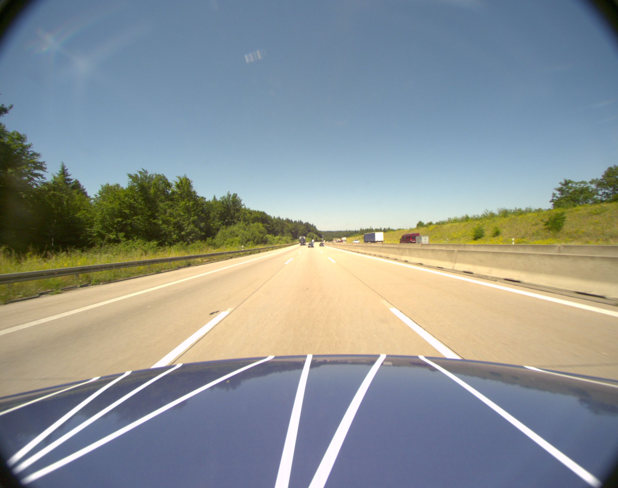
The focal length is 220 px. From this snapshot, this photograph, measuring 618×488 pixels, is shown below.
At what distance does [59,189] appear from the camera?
3377cm

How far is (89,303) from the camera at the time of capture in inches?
262

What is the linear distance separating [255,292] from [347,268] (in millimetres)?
6988

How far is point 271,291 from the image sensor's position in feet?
25.0

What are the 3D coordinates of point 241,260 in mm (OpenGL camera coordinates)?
(-7071, -1443, -22394)

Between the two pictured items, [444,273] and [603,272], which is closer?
[603,272]

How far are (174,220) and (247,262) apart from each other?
99.0ft

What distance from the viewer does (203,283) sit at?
379 inches

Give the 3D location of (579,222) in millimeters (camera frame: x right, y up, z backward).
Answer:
(34909, 3062, -28124)

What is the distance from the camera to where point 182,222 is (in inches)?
1829

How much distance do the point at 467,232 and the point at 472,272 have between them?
4643 cm

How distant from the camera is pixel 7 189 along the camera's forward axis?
83.1 ft

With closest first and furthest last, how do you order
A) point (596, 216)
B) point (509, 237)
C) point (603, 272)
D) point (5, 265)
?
point (603, 272), point (5, 265), point (596, 216), point (509, 237)

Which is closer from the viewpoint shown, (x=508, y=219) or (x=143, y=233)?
(x=143, y=233)

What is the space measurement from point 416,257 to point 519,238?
31.7 m

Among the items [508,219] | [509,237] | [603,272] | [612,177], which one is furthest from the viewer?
[612,177]

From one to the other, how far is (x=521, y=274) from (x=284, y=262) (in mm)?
15017

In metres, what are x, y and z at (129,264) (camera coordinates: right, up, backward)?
(-11.06, -1.08, -13.27)

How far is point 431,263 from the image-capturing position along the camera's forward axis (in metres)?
12.4

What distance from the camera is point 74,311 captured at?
19.3ft

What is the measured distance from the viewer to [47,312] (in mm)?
5862

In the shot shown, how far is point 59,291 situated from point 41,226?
1421 inches

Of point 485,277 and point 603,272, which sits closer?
point 603,272
